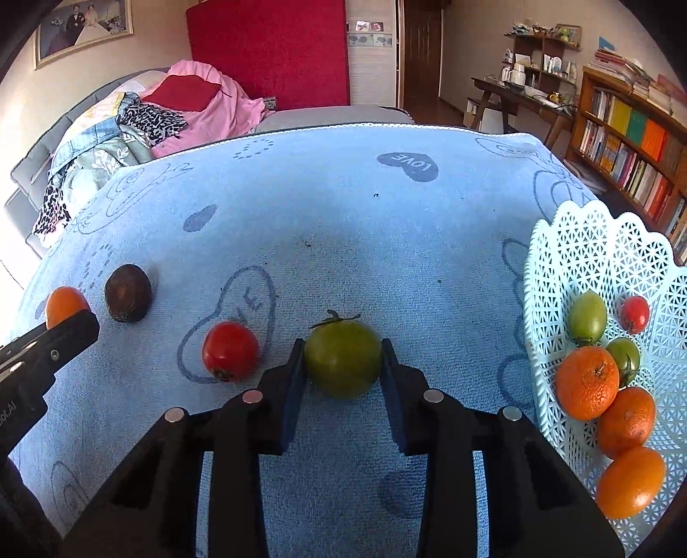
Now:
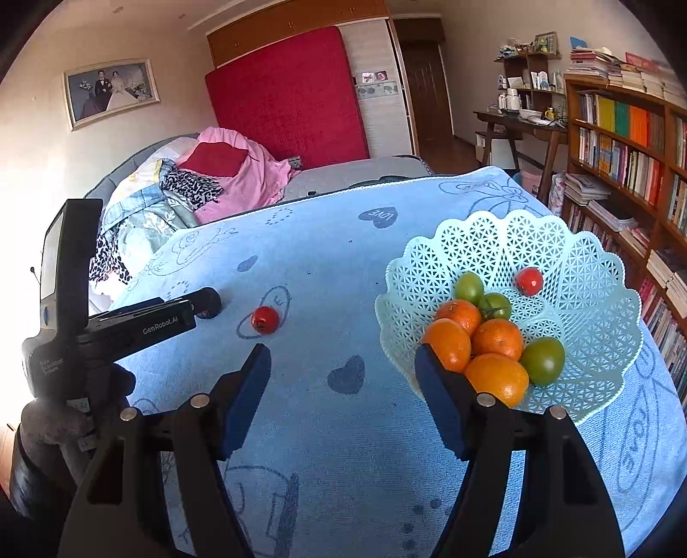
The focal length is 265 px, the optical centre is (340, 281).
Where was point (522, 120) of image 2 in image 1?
[527, 96]
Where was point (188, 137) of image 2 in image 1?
[158, 70]
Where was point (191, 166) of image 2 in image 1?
[155, 100]
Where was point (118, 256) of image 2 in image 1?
[63, 203]
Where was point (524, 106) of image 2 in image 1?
[528, 84]
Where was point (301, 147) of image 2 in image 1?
[278, 88]
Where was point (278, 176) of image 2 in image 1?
[250, 114]
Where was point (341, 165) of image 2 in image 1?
[320, 109]
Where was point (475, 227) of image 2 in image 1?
[588, 222]
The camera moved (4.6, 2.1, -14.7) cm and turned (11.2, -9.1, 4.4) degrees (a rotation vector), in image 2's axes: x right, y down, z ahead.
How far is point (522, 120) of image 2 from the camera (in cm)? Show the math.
In image 1: (527, 96)
Lens distortion: too large to triangulate
Depth by eye: about 122.0 cm
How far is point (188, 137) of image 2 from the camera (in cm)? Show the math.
In image 1: (158, 70)
Lens distortion: too large to triangulate
Depth by eye: about 194.0 cm
